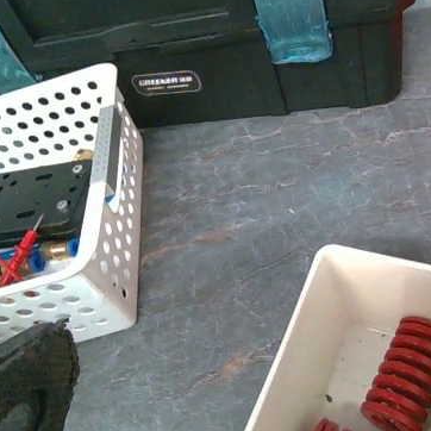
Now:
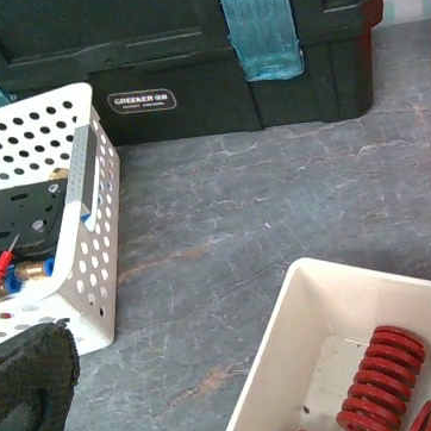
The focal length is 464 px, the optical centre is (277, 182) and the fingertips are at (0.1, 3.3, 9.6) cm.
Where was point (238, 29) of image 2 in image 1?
[266, 9]
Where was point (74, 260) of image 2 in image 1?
[98, 241]
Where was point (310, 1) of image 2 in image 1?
out of view
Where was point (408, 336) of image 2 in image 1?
out of view
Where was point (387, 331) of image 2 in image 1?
[414, 322]
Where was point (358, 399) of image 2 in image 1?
[383, 390]
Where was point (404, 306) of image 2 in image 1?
out of view
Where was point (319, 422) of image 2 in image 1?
[342, 410]
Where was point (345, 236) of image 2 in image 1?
[371, 224]
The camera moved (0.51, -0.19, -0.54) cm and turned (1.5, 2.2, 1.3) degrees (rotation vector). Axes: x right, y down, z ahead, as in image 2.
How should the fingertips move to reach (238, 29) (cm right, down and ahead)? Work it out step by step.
Same point in image 1: (266, 9)
Lens distortion: small
Without the rotation = (266, 9) rotated by (-1.5, -2.2, -1.3) degrees = (245, 23)
Parallax in x = 245 - 238 = 7 px, too small to triangulate
Depth ≈ 32.3 cm
Right of the camera = (x - centre x) · depth / focal length = (238 - 277) · 32.3 / 464 = -2.7 cm
Down from the camera = (y - centre y) · depth / focal length = (29 - 182) · 32.3 / 464 = -10.7 cm
From the fingertips = (right, down, depth) - fingertips = (-2.7, -10.7, 32.3) - (0.1, 3.3, 9.6) = (-2.8, -14.0, 22.7) cm
Between the fingers? no
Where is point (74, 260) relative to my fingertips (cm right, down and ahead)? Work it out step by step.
Same point in image 1: (98, 241)
Lens distortion: small
Without the rotation = (98, 241) rotated by (-1.5, -2.2, -1.3) degrees = (78, 259)
Parallax in x = 78 - 74 = 4 px, too small to triangulate
Depth ≈ 25.3 cm
Right of the camera = (x - centre x) · depth / focal length = (74 - 277) · 25.3 / 464 = -11.1 cm
Down from the camera = (y - centre y) · depth / focal length = (260 - 182) · 25.3 / 464 = 4.3 cm
From the fingertips = (right, down, depth) - fingertips = (-11.1, 4.3, 25.3) - (0.1, 3.3, 9.6) = (-11.2, 1.0, 15.7) cm
Between the fingers? no
